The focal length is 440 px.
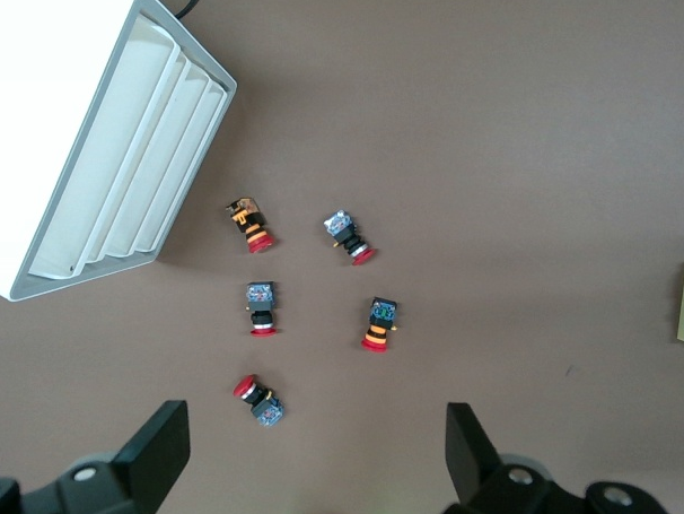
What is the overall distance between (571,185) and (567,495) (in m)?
0.618

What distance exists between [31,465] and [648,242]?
3.370ft

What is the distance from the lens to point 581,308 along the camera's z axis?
65.4 cm

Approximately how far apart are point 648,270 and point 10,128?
793 mm

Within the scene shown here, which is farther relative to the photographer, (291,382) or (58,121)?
(291,382)

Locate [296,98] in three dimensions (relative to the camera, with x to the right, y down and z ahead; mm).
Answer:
(-65, -225, 625)

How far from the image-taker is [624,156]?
626 millimetres

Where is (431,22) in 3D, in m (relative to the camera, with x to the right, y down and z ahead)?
(0.125, -0.327, 0.609)

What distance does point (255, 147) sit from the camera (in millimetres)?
635

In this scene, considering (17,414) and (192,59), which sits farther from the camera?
(17,414)

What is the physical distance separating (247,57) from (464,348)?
0.532 meters

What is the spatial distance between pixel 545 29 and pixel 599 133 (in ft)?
0.541

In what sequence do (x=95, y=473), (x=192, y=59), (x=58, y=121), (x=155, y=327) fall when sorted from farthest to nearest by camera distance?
(x=155, y=327)
(x=192, y=59)
(x=58, y=121)
(x=95, y=473)

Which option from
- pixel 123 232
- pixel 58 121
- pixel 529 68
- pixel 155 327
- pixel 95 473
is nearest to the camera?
pixel 95 473

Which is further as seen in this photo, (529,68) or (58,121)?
(529,68)

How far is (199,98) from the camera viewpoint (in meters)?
0.552

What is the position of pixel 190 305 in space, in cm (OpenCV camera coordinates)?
(-23.1, 7.4, 66.6)

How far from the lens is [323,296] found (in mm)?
659

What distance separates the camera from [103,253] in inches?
19.61

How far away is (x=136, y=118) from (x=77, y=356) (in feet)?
1.467

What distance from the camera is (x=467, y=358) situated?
0.667m

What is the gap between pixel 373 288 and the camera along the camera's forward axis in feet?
2.154

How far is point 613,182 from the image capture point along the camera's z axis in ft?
2.070
